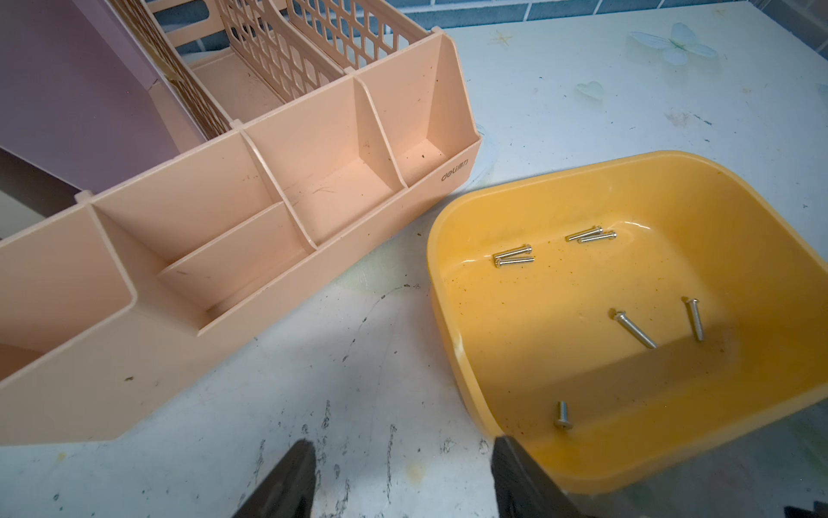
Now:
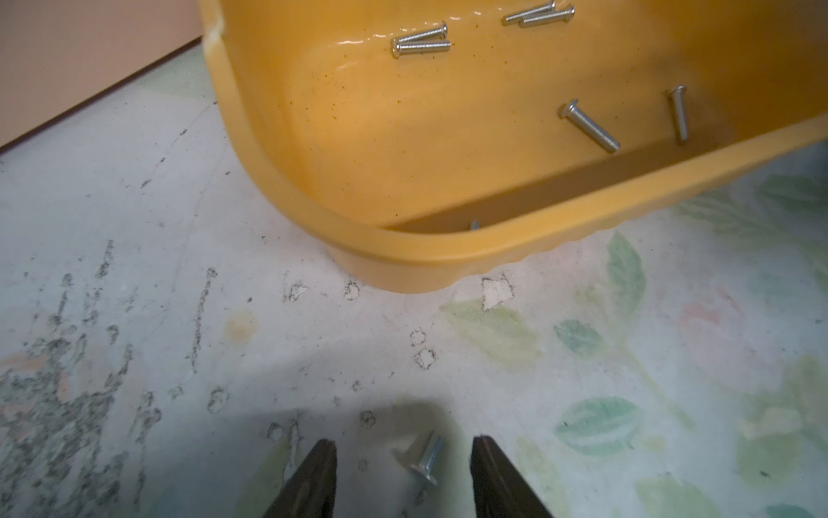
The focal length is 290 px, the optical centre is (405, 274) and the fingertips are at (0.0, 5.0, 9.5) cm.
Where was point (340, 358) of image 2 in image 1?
[480, 499]
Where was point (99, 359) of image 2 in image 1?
[330, 489]
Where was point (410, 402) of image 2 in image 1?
out of view
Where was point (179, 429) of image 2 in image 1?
out of view
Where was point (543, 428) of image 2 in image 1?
out of view
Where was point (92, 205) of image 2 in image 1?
[314, 373]
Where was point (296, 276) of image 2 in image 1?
[446, 434]
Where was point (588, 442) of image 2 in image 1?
out of view
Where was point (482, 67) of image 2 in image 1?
[555, 275]
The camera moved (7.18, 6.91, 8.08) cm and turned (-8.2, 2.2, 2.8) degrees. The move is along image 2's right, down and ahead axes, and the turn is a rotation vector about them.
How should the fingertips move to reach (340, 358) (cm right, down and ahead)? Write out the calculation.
In image 1: (480, 499)
Lens distortion: small
Corrected for the turn = (480, 499) rotated by (8.2, -2.2, -2.8) degrees = (471, 434)
Parallax in x = 471 - 340 = 131 px
Pixels from centre = 471 - 405 = 66 px
Depth = (focal length · move right - pixels from centre · move ahead) / parallax = (290 · 7.18 - 66 · 8.08) / 131 = (2082.2 - 533.28) / 131 = 1548.92 / 131 = 11.8 cm
Right of the camera ≈ -2.7 cm
Down from the camera ≈ 3.2 cm
Offset = (right, down, depth) - fingertips = (-2.7, 3.2, 11.8) - (0.0, 5.0, 9.5) = (-2.7, -1.8, 2.3) cm
Between the fingers? no
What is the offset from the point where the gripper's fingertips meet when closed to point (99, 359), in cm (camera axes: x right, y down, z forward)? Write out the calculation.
In image 1: (330, 489)
Lens distortion: small
Corrected for the turn = (330, 489) rotated by (8.2, -2.2, -2.8) degrees = (334, 435)
Parallax in x = 334 - 99 = 235 px
Pixels from centre = 334 - 405 = -71 px
Depth = (focal length · move right - pixels from centre · move ahead) / parallax = (290 · 7.18 - (-71) · 8.08) / 235 = (2082.2 - (-573.68)) / 235 = 2655.88 / 235 = 11.3 cm
Right of the camera ≈ -12.0 cm
Down from the camera ≈ 3.1 cm
Offset = (right, down, depth) - fingertips = (-12.0, 3.1, 11.3) - (0.0, 5.0, 9.5) = (-12.0, -1.9, 1.8) cm
Between the fingers? no
